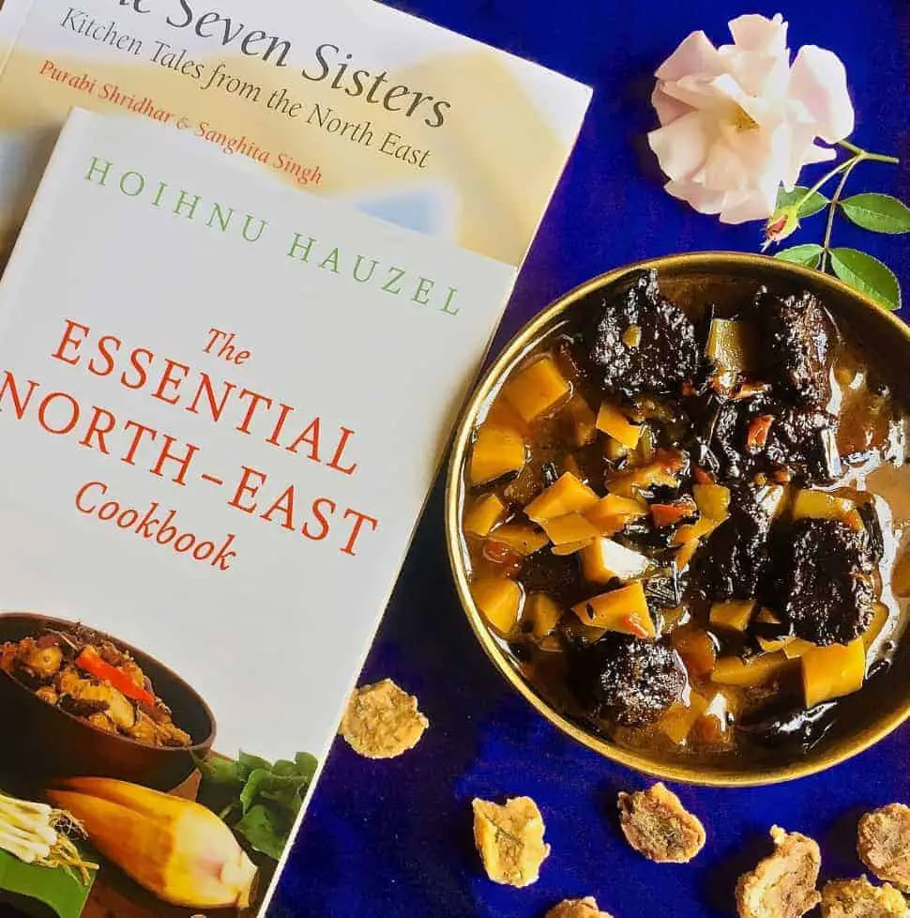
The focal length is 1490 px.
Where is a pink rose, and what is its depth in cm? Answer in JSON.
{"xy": [746, 117], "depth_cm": 41.9}
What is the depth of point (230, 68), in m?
0.419
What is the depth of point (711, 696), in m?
0.409
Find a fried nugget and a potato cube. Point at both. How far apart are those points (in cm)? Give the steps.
Fried nugget: at (510, 840), depth ≈ 42.5 cm
Potato cube: at (619, 611), depth ≈ 39.4 cm
Gap across the image ≈ 7.4 cm
Depth gap = 42.5 - 39.4 = 3.1 cm
Straight-line distance = √(gap across the image² + depth gap²) = √(7.4² + 3.1²) = 8.0 cm
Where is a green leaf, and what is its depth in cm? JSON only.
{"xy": [867, 276], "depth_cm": 43.3}
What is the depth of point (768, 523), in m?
0.403
